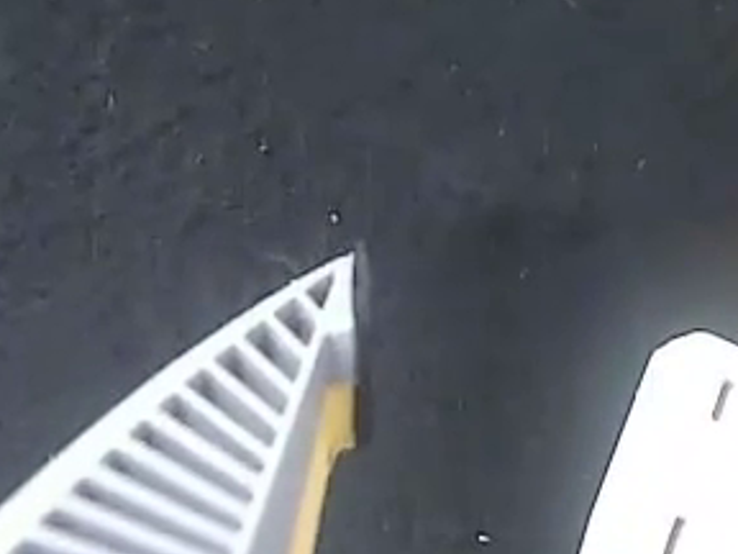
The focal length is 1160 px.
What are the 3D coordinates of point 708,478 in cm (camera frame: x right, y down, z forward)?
(5.0, 2.9, 17.2)

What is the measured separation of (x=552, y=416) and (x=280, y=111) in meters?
0.068

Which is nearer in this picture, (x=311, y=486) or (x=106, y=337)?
(x=311, y=486)

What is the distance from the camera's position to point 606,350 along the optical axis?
0.194 metres

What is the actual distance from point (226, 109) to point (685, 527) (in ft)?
0.326

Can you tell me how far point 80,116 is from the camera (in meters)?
0.198

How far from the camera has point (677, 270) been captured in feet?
0.650

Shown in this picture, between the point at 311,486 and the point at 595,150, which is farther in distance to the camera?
the point at 595,150

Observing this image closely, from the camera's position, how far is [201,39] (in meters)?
0.203

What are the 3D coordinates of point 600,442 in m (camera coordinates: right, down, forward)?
(0.037, 0.027, 0.190)

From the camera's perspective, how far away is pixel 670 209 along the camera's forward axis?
20.1 cm

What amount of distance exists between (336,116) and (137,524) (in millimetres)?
116

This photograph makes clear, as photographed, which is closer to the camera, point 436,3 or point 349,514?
point 349,514

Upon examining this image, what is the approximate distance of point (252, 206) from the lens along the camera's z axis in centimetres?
19.6

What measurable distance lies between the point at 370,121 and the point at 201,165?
29 mm

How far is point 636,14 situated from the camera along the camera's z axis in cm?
21.0

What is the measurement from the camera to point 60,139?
0.645 feet
